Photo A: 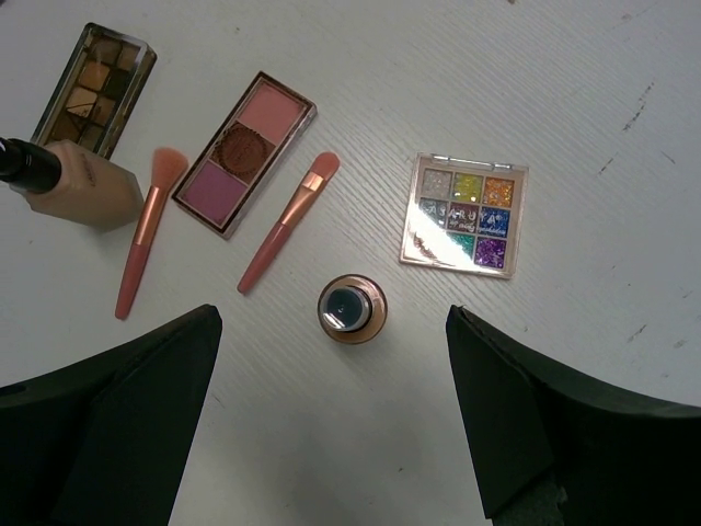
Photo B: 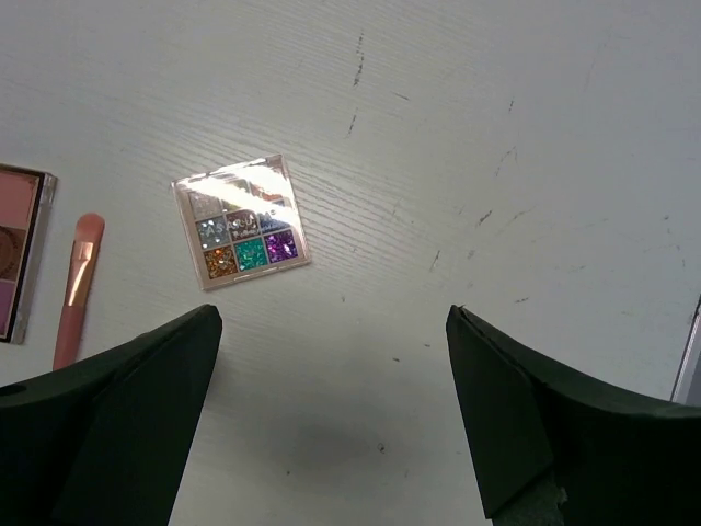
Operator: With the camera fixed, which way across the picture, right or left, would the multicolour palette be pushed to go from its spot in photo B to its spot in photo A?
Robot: right
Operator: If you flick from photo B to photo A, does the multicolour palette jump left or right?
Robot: right
